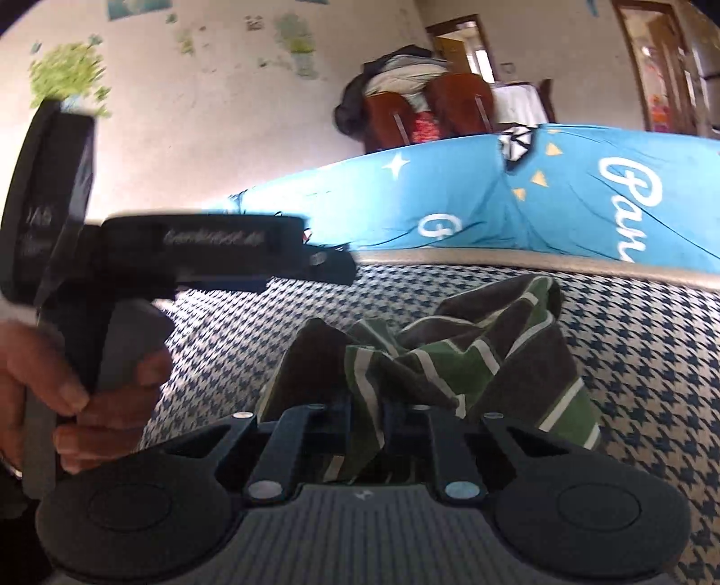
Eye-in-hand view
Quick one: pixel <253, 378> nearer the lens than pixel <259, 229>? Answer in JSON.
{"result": false}
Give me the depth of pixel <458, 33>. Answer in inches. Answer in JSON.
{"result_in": 117.8}
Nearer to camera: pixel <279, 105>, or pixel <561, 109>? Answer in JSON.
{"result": "pixel <279, 105>"}
